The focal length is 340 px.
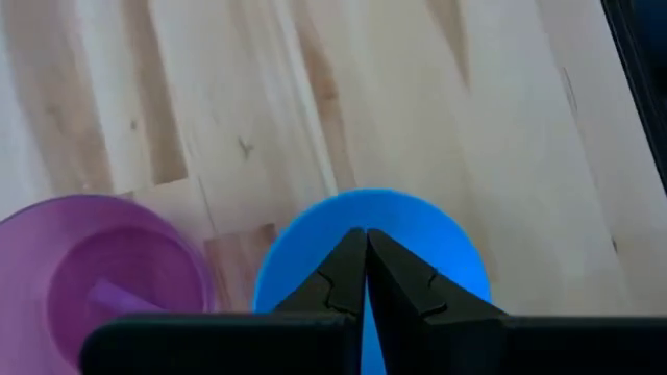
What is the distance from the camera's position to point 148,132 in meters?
0.201

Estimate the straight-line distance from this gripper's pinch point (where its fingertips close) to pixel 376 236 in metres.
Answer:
0.013

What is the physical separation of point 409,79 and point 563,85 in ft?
0.335

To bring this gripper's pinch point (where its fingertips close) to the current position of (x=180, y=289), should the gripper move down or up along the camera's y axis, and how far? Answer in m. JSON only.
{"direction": "down", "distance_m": 0.038}

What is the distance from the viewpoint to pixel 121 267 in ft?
0.643

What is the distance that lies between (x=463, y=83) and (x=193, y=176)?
0.177 metres

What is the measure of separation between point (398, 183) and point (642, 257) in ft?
0.536

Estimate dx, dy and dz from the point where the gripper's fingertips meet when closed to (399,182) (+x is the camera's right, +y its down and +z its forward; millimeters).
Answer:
(29, -24, 97)

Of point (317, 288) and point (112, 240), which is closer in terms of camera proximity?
point (317, 288)

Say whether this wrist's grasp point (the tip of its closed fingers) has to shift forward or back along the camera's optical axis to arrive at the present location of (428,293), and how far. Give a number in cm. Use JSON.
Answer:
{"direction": "back", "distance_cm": 4.4}

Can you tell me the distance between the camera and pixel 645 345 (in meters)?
0.035

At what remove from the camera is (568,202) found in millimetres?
212

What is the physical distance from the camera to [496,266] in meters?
0.207

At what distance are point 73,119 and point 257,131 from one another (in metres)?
0.110

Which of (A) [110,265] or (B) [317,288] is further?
(A) [110,265]

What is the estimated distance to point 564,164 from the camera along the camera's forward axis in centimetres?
21.4

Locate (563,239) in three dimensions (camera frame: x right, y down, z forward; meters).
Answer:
(0.143, 0.030, 0.210)

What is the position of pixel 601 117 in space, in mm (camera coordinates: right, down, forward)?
(173, -48, 217)

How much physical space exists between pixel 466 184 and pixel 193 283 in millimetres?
175

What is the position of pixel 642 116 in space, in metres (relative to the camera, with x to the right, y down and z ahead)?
(0.201, -0.049, 0.219)

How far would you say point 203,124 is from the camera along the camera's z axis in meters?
0.203

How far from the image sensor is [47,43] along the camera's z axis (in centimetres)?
20.2

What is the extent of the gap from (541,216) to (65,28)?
0.316 meters

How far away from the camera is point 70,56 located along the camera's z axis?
0.663ft
